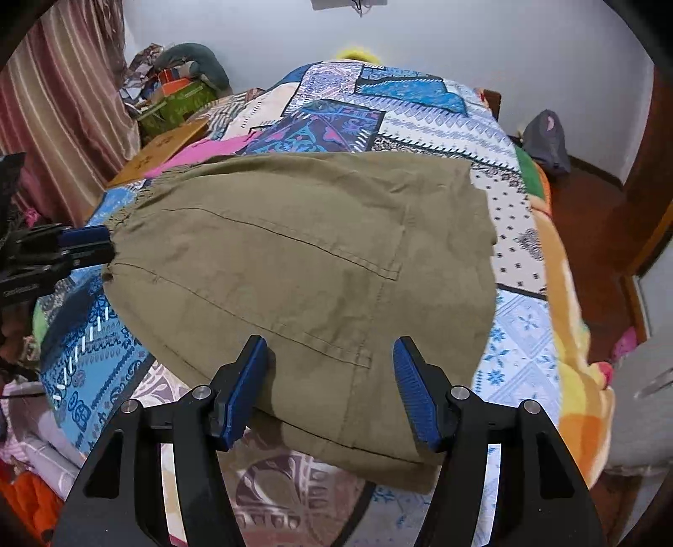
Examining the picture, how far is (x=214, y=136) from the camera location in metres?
0.570

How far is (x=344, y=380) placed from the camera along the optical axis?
0.387ft

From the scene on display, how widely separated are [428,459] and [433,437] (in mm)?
48

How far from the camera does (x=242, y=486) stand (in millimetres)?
90

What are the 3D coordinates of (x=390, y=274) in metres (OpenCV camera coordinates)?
(0.039, -0.003, 0.161)

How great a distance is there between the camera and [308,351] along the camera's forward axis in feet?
0.407

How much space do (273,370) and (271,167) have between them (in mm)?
197

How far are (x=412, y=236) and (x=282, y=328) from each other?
127 millimetres

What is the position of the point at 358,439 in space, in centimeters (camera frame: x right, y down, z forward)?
(1.4, 7.3, 10.2)

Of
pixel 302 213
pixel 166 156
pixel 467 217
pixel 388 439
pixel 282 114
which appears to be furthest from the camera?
pixel 166 156

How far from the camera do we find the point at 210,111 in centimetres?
90.8

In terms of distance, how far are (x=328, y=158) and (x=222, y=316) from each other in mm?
229

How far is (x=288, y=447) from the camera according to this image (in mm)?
106

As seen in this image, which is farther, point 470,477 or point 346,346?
point 346,346

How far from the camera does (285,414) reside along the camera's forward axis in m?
0.108

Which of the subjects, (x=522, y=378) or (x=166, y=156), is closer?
(x=522, y=378)

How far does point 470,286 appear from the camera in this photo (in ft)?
0.546
